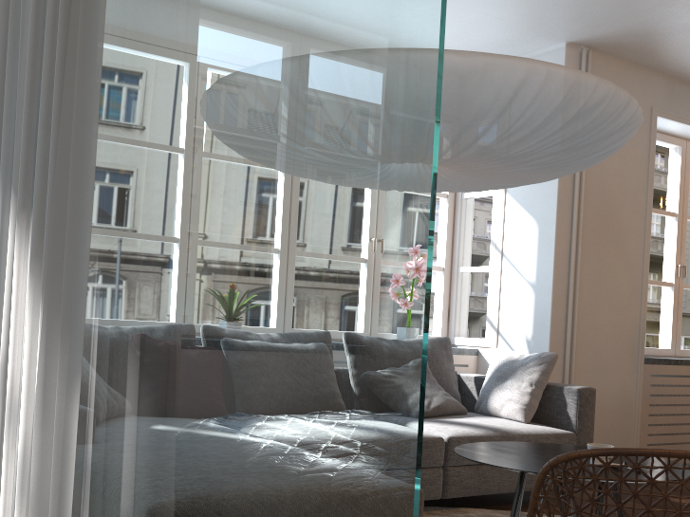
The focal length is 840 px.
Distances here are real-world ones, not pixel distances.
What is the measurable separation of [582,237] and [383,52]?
4581 millimetres

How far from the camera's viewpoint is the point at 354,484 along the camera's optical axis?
111 cm

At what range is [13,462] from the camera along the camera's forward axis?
2.19 m

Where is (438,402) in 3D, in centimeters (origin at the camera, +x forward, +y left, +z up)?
(464, -52, -80)

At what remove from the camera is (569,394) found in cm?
468

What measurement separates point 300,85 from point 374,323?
43 centimetres

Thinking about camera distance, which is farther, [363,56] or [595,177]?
[595,177]

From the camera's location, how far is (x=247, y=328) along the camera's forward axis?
1397mm

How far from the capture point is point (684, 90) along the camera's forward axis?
20.4 feet

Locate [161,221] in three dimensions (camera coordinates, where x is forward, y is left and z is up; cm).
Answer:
(174, 38, 8)

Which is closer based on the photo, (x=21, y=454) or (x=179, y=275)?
(x=179, y=275)

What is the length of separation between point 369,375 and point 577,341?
464cm

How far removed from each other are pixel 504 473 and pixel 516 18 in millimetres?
2666

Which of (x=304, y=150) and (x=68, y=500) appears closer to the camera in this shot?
(x=304, y=150)

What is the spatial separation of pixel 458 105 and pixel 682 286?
4.83m

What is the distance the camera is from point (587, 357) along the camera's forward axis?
18.2ft

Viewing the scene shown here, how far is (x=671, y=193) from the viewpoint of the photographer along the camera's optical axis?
2731 cm

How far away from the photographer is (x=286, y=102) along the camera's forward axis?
53.4 inches

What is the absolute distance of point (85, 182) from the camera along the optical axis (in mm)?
1893

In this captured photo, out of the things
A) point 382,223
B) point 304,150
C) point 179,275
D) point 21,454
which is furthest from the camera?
point 21,454

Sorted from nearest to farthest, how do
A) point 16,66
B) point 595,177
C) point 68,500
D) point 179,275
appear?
point 179,275 → point 68,500 → point 16,66 → point 595,177

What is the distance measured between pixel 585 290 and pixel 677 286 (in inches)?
53.3

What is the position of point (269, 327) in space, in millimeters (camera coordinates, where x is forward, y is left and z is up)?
(1338, 122, -111)
